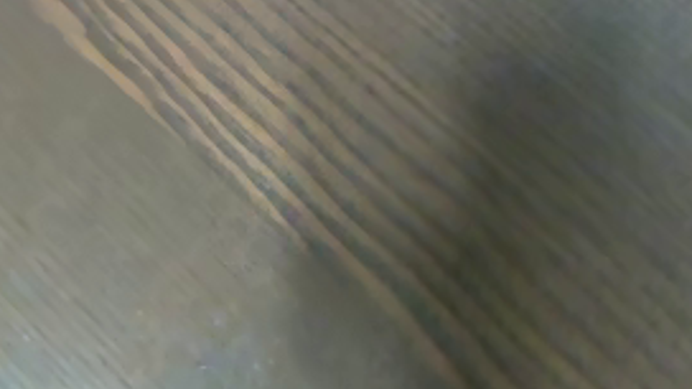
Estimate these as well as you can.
Estimate how far from the lens the spot at pixel <502, 120> is. -> 34.2cm
I want to know how far the spot at pixel <382, 286> is from the spot at pixel <644, 174>. -> 11.5cm
How much is the distance from the spot at pixel <685, 194> to the spot at pixel <441, 19>? -> 11.8cm
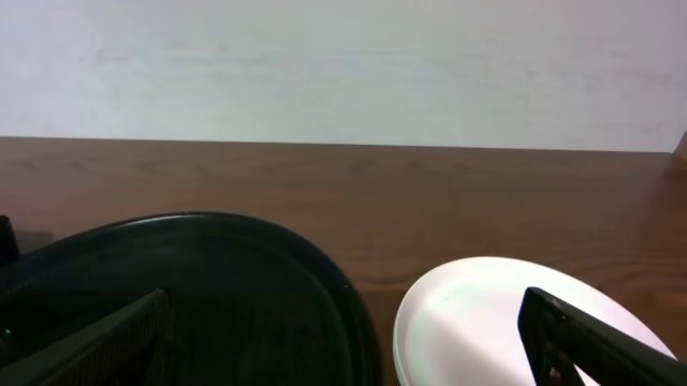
Estimate how far from the lens the spot at pixel <263, 89> is. -> 57.2cm
I want to know how far the spot at pixel <552, 47> is from the spot at pixel <88, 137>. -> 79.7cm
How much is the distance from the spot at pixel <263, 89> to the spot at pixel <607, 349>? -> 57.3cm
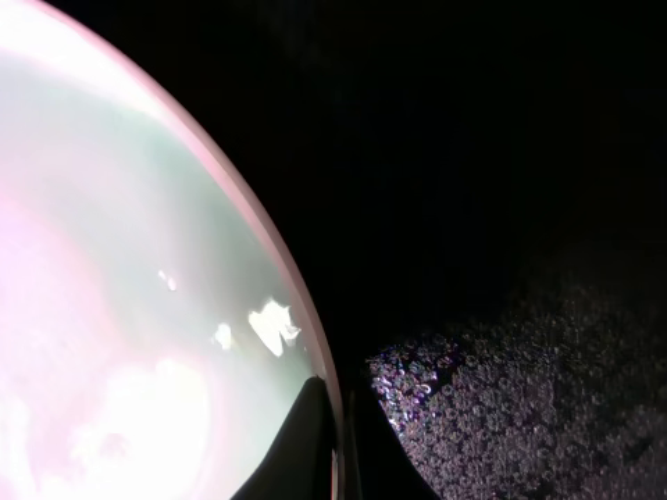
Estimate how far from the lens the spot at pixel <592, 245> is. -> 9.2cm
I want to know how far the spot at pixel <25, 179> is from the spot at pixel <203, 181>. -> 4.5cm
How much is the distance from the spot at pixel <302, 452> to the spot at pixel <339, 25>? -> 7.7cm
